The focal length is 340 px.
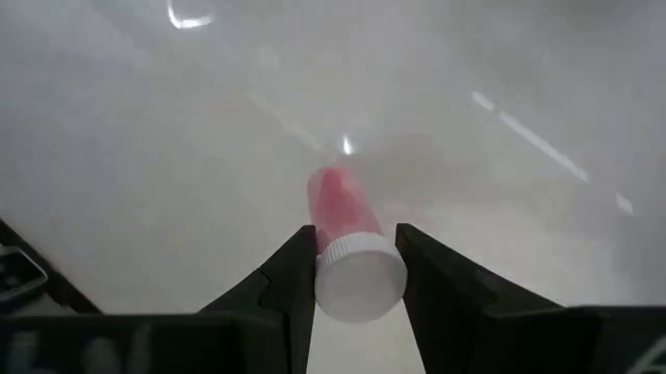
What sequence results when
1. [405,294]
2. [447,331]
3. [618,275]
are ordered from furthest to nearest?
[618,275] > [405,294] > [447,331]

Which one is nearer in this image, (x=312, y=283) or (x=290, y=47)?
(x=312, y=283)

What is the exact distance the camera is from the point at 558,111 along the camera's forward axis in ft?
0.662

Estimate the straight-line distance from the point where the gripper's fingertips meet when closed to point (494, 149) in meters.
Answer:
0.147

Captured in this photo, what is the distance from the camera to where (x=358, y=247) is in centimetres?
8.7

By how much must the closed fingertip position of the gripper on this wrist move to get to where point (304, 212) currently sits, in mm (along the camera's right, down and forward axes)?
(-30, 1, 145)

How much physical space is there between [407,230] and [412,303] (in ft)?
0.070

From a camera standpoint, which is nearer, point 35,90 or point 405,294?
point 405,294

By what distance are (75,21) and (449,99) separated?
12.24 inches

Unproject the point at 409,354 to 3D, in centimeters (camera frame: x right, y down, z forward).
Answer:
(5.8, 12.4, 24.9)

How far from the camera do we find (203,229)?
0.922 ft

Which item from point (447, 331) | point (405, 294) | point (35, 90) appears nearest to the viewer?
point (447, 331)

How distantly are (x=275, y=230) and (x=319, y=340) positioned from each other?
0.094 metres

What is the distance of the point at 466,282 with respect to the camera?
6.8 centimetres

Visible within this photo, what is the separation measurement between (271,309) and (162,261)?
0.278m

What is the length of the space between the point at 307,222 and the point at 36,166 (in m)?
0.275

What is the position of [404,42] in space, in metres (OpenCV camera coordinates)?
(0.048, -0.094, 0.219)

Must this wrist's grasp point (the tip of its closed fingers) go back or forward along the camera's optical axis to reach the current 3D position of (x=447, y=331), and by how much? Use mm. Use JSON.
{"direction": "back", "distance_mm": 37}

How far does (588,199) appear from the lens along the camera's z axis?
8.03 inches

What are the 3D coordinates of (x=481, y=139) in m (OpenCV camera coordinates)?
(0.096, -0.030, 0.215)

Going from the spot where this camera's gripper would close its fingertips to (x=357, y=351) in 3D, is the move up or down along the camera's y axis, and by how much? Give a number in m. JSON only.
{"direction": "down", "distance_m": 0.108}

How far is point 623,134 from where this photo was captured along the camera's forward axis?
195 mm

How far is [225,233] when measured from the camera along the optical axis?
0.905 ft

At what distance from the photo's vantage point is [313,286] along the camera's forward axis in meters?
0.088

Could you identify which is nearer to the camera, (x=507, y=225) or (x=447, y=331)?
(x=447, y=331)

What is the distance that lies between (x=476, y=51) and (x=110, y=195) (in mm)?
315

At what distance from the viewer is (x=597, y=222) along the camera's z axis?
0.204 m
